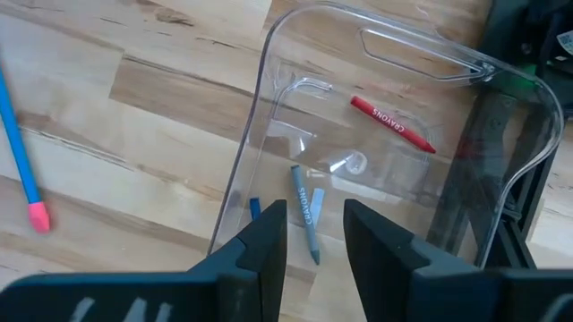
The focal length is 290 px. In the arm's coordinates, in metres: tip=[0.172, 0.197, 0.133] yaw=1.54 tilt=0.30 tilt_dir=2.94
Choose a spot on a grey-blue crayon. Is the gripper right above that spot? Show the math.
Grey-blue crayon: at (295, 169)
Going straight down, the gripper lands at: (295, 172)
Gap right in the picture ≈ 0.000 m
Gap up in the picture ≈ 0.002 m
Picture right, in the arm's axes = (cos(yaw), sin(yaw)) = (cos(1.54), sin(1.54)) = (0.031, 1.000)
Picture up, in the arm's axes = (-sin(yaw), cos(yaw)) = (-1.000, 0.031)
Move = gap right × picture right + gap up × picture up = 0.000 × (0.031, 1.000) + 0.002 × (-1.000, 0.031) = (-0.002, 0.000) m
New position = tip + move = (0.172, 0.197) + (-0.002, 0.000) = (0.170, 0.197) m
Length of the move = √((-0.002)² + 0.000²) = 0.002 m
Lined up (within 0.02 m)? 0.002 < 0.02, so yes
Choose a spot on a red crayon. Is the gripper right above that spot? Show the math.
Red crayon: at (379, 115)
Going straight down, the gripper lands at: (295, 172)
Gap right in the picture ≈ 0.072 m
Gap up in the picture ≈ 0.049 m
Picture right, in the arm's axes = (cos(yaw), sin(yaw)) = (cos(1.54), sin(1.54)) = (0.031, 1.000)
Picture up, in the arm's axes = (-sin(yaw), cos(yaw)) = (-1.000, 0.031)
Move = gap right × picture right + gap up × picture up = 0.072 × (0.031, 1.000) + 0.049 × (-1.000, 0.031) = (-0.047, 0.074) m
New position = tip + move = (0.172, 0.197) + (-0.047, 0.074) = (0.125, 0.271) m
Length of the move = √((-0.047)² + 0.074²) = 0.088 m
Lined up (within 0.02 m)? 0.088 ≥ 0.02, so no
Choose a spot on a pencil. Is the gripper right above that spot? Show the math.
Pencil: at (38, 216)
Going straight down, the gripper lands at: (295, 172)
Gap right in the picture ≈ -0.208 m
Gap up in the picture ≈ -0.034 m
Picture right, in the arm's axes = (cos(yaw), sin(yaw)) = (cos(1.54), sin(1.54)) = (0.031, 1.000)
Picture up, in the arm's axes = (-sin(yaw), cos(yaw)) = (-1.000, 0.031)
Move = gap right × picture right + gap up × picture up = -0.208 × (0.031, 1.000) + (-0.034) × (-1.000, 0.031) = (0.028, -0.209) m
New position = tip + move = (0.172, 0.197) + (0.028, -0.209) = (0.200, -0.012) m
Length of the move = √(0.028² + (-0.209)²) = 0.211 m
Lined up (within 0.02 m)? 0.211 ≥ 0.02, so no
